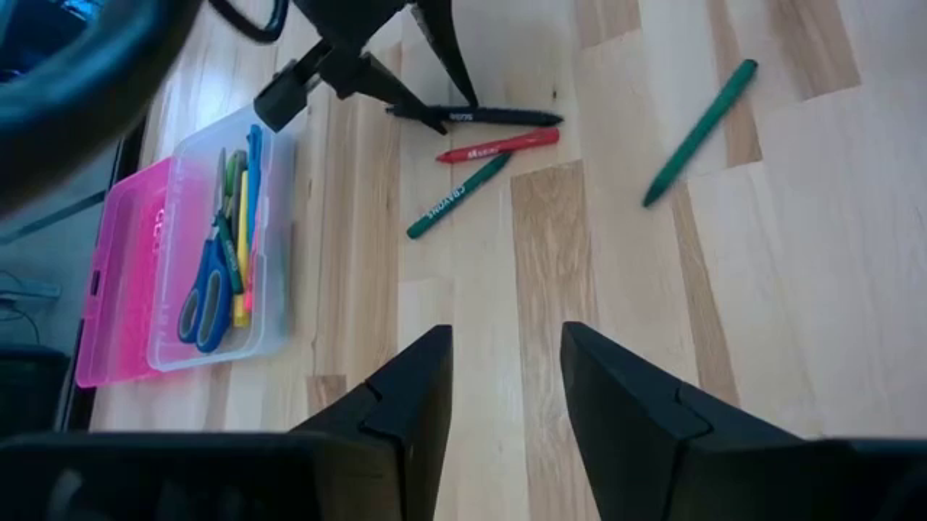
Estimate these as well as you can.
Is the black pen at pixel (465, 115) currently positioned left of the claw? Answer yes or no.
yes

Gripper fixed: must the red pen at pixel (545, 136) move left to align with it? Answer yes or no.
yes

